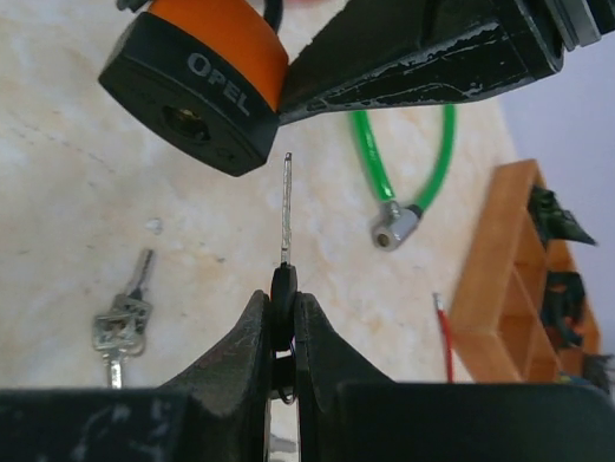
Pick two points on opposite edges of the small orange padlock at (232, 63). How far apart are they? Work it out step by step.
Physical size ≈ 4.2 cm
Opposite edges: (154, 1), (279, 101)
Apparent size = √((279 − 154)² + (101 − 1)²) = 160 px
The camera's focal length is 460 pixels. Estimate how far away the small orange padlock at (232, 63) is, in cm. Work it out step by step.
Depth = focal length × physical size ÷ apparent size = 460 × 4.2 ÷ 160 = 12.1 cm
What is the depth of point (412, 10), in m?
0.112
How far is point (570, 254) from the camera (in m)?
0.626
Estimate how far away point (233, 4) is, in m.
0.126
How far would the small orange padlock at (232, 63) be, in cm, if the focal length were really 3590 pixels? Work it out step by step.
Depth = focal length × physical size ÷ apparent size = 3590 × 4.2 ÷ 160 = 94.2 cm
